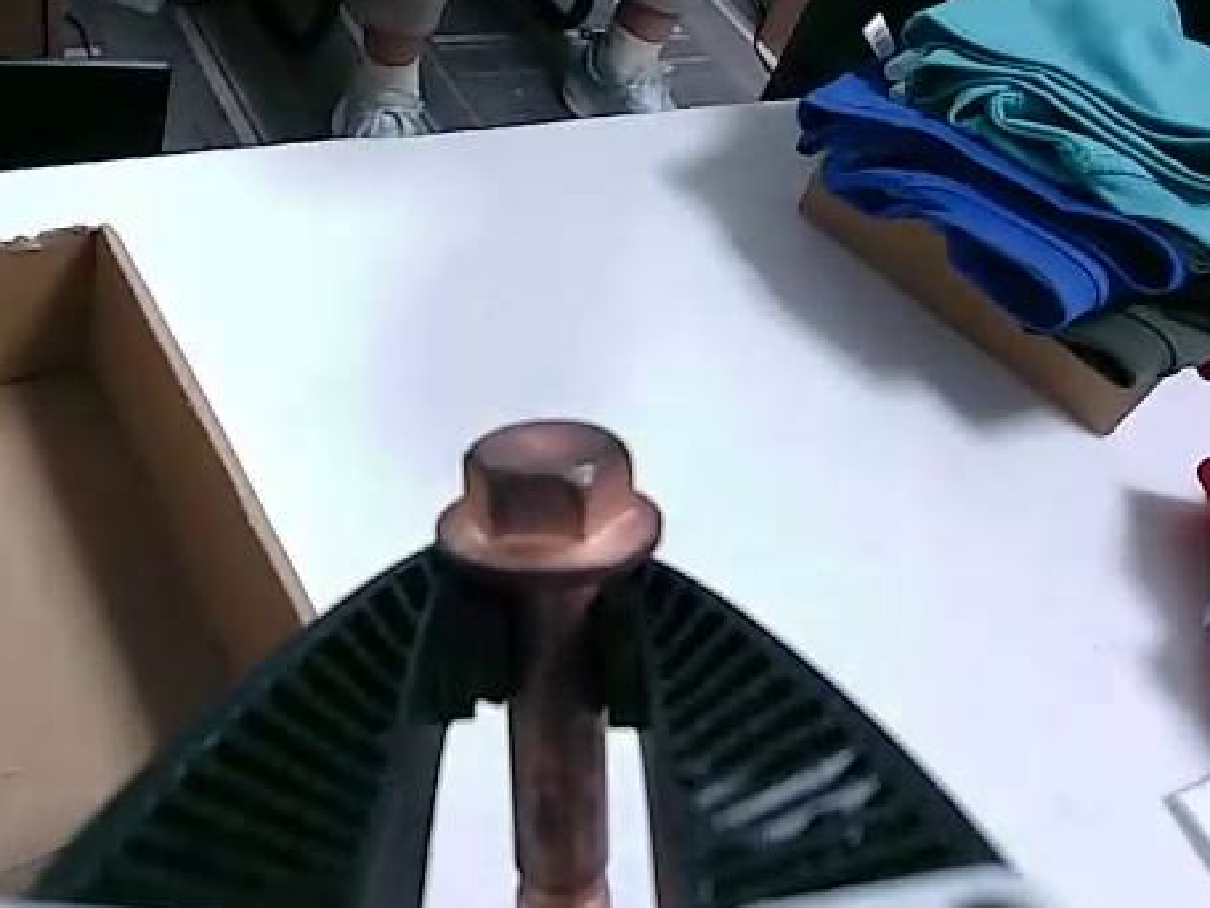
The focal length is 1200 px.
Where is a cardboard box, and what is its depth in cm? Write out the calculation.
Position in the image: (903, 250)
Edge pixels: (811, 184), (1126, 413)
Apparent size = sqrt((1126 - 811)**2 + (413 - 184)**2) = 389 px
Actual size ~ 13.8 cm
Distance from the camera = focal length * actual size / apparent size = 1200 * 13.8 / 389 = 42.6 cm
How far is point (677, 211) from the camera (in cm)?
44.3
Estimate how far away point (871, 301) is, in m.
0.441
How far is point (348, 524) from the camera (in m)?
0.317
